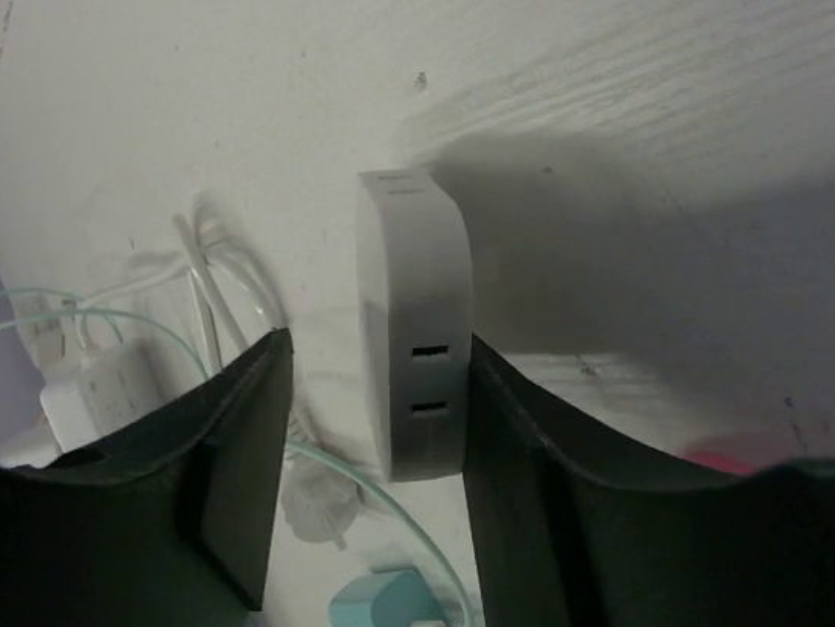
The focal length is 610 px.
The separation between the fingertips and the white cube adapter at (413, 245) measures 40 millimetres.
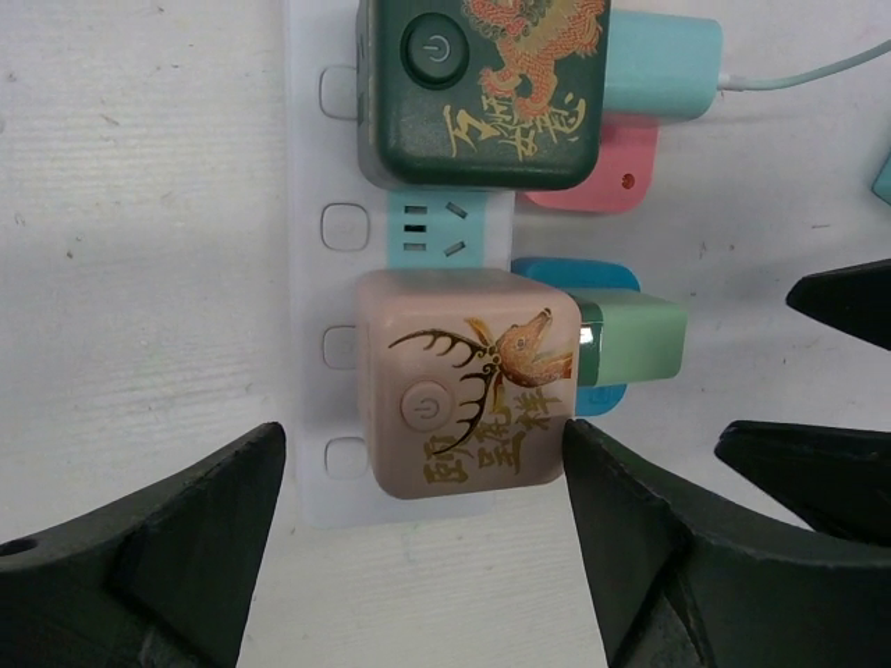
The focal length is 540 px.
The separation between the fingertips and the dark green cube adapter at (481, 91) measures 86 millimetres.
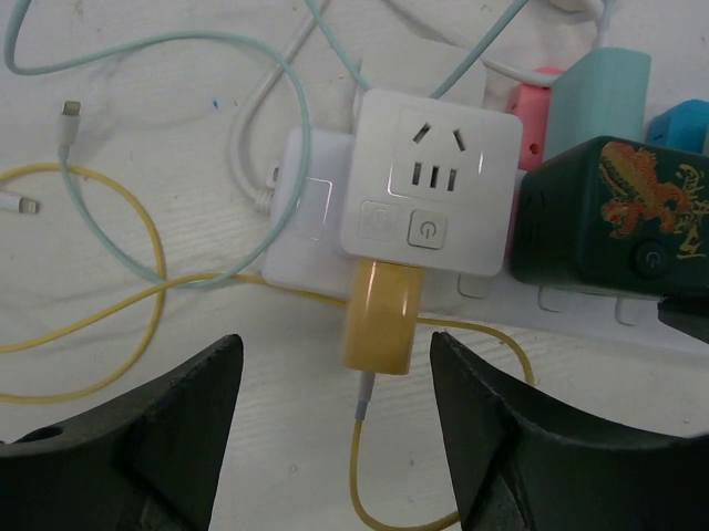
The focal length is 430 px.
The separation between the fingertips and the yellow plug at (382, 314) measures 25 millimetres.
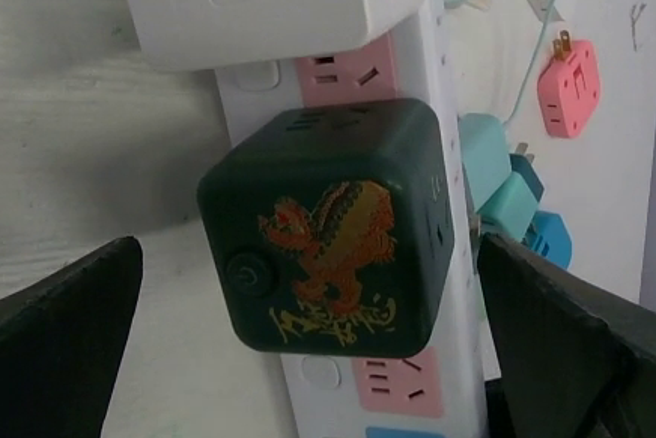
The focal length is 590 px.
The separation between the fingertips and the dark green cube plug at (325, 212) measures 16 millimetres.
